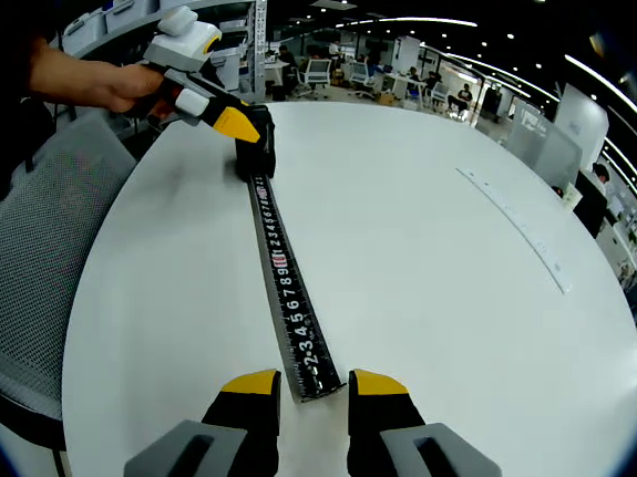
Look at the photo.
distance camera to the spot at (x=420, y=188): 29.7 cm
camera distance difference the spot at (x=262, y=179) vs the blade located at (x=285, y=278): 9.5 cm
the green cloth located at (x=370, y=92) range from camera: no green cloth in view
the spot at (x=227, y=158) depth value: 30.9 cm
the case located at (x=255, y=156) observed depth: 25.5 cm
